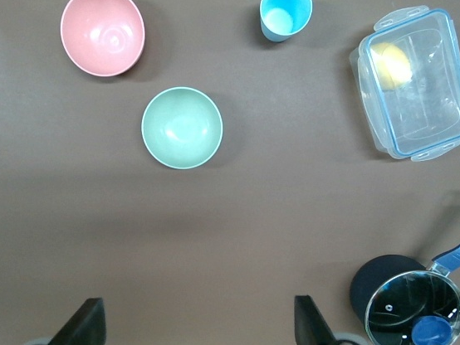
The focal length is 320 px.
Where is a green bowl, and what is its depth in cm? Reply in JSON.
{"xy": [182, 128], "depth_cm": 58.2}
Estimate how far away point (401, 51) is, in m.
0.520
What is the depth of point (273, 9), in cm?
54.3
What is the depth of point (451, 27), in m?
0.502
